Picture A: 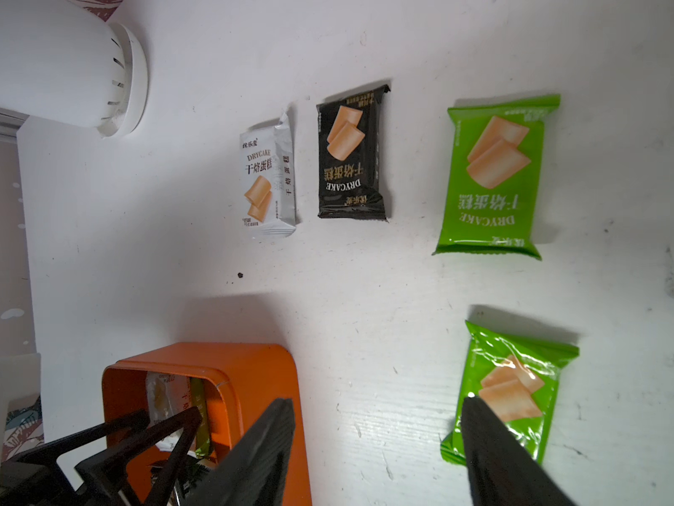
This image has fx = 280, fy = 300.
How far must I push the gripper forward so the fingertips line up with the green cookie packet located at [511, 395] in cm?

Approx. 3.7 centimeters.

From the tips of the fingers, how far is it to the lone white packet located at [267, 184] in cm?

Close to 17.9 centimeters.

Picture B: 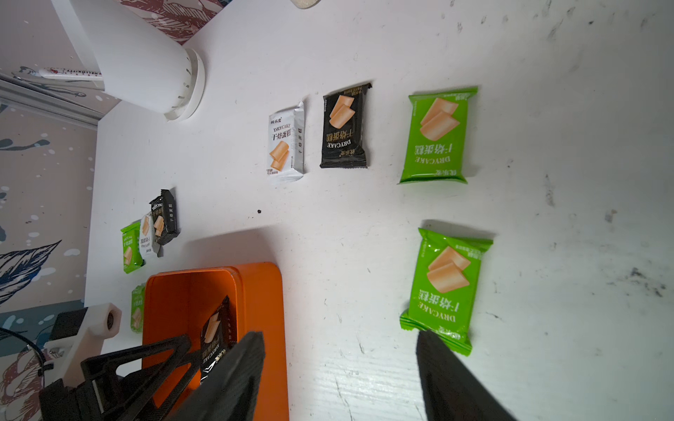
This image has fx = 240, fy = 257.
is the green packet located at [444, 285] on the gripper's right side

Yes.

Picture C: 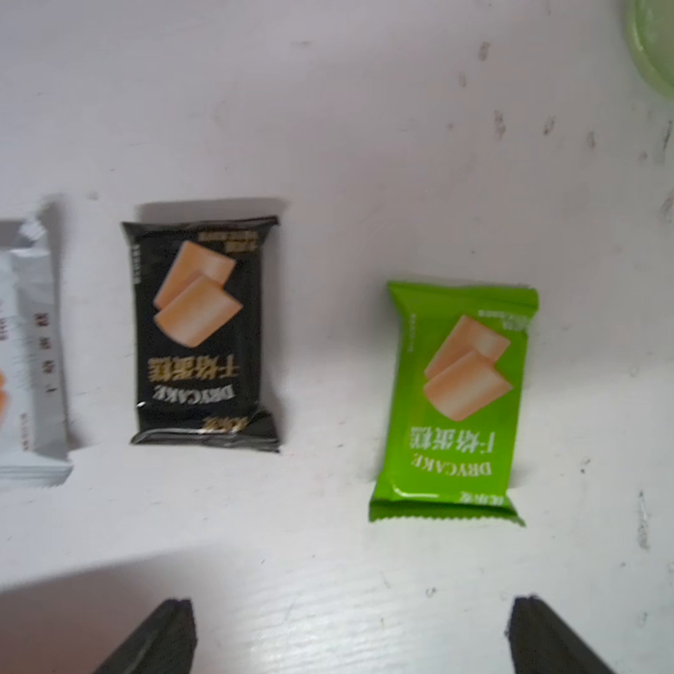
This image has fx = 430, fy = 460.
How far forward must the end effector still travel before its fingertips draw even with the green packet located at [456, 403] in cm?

Roughly 6.4 centimeters.

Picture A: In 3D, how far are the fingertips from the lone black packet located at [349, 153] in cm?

14.2 centimeters, roughly.

